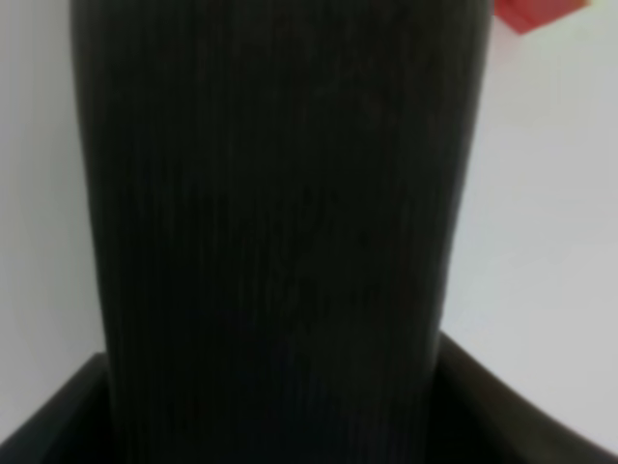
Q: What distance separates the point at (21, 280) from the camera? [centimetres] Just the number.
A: 26.5
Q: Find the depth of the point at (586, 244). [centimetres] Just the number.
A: 28.1
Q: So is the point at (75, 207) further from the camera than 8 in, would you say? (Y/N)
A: Y
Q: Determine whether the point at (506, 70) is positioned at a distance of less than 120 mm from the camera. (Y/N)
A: N
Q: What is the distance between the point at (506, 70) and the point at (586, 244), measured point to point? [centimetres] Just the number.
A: 9.0
